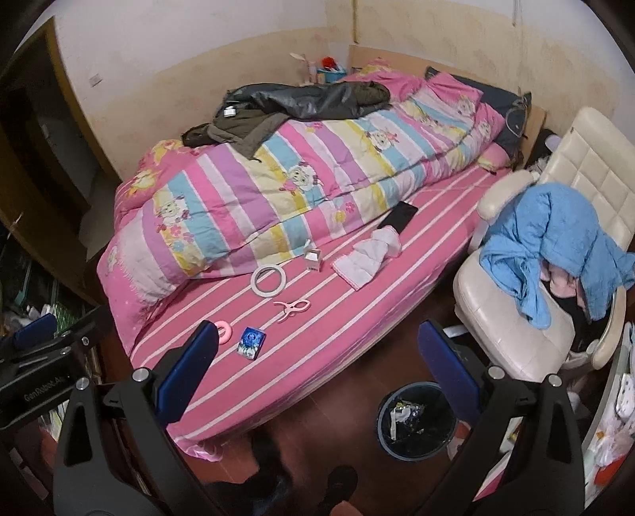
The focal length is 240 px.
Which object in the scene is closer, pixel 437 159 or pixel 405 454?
pixel 405 454

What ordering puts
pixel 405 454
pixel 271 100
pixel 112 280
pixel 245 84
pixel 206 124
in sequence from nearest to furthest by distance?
pixel 405 454
pixel 112 280
pixel 271 100
pixel 206 124
pixel 245 84

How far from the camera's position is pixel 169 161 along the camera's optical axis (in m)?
0.824

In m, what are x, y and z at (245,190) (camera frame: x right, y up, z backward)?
(-0.220, 0.192, -0.702)

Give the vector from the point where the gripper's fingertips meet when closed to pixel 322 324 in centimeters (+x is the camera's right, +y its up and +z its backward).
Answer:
(0.9, -14.3, -47.6)

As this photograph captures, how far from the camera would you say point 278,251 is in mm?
733

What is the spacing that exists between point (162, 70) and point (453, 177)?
193.6 cm

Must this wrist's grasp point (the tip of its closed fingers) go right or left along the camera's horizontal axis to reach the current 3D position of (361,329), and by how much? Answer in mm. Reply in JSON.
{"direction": "right", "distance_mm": 112}

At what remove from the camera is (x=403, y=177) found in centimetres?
79.0

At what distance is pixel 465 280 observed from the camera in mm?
636

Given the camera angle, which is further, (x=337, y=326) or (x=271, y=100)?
(x=271, y=100)

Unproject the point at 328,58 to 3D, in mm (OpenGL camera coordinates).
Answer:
(96, 1797, -1721)

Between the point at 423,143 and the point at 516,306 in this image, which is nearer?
the point at 516,306

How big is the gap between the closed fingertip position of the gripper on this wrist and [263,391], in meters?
0.524

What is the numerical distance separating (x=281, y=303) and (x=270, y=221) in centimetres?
24.3

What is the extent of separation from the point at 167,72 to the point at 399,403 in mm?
2336

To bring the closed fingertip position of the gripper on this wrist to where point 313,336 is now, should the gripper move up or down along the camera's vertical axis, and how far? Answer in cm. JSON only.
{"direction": "down", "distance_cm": 17.2}

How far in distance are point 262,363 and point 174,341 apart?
0.280 meters

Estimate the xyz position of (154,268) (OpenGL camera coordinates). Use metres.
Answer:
(-0.467, -0.043, -0.583)

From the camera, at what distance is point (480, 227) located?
2.113 ft

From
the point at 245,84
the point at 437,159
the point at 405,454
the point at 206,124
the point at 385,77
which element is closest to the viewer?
the point at 405,454

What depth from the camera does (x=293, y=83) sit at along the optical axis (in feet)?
5.936

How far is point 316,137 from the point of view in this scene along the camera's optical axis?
77.5 centimetres

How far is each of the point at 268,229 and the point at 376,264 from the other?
0.321m

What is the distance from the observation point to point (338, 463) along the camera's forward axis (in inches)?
28.70

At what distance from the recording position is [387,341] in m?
1.026

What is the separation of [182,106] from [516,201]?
6.824ft
